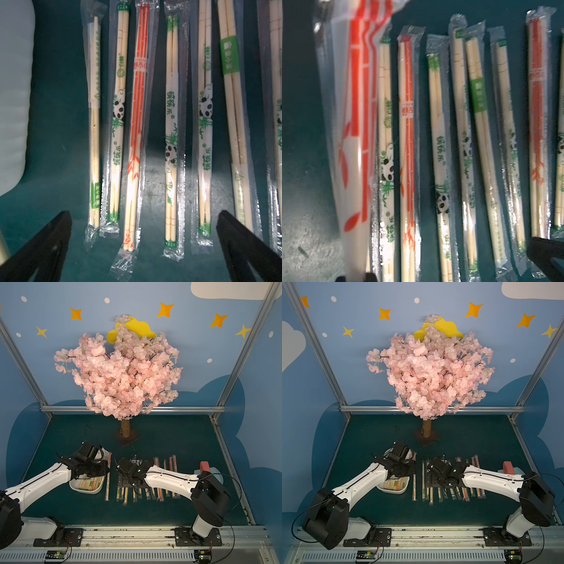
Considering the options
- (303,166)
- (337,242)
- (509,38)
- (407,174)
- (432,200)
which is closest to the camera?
(303,166)

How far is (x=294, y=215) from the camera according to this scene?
0.532 feet

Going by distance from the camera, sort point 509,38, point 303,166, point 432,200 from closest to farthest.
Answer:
point 303,166 < point 432,200 < point 509,38

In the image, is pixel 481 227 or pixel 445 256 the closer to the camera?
pixel 445 256

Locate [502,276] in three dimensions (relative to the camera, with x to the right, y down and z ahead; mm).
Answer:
(73, 125, 310)

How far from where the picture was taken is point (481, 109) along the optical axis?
251 mm

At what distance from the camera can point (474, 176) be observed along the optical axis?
26.6cm

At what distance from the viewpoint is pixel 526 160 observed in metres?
0.31

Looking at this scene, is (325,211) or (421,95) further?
(421,95)

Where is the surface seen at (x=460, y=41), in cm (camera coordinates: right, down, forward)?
(2.8, -7.5, 22.8)

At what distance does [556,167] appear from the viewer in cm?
34.8

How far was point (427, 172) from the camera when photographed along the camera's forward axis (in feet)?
0.75

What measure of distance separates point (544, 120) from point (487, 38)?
11.0 cm

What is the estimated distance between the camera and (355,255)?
8.1 centimetres

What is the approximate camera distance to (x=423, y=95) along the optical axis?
21.5 centimetres

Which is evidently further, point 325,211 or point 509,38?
point 509,38

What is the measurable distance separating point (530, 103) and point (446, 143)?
0.11 metres

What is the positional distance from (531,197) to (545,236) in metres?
0.04

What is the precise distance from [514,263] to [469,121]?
0.527 ft

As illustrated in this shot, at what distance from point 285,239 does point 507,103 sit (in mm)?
216

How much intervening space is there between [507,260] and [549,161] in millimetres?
106

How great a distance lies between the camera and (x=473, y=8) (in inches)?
9.19

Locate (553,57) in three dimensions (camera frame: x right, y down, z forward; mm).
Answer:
(128, -83, 315)
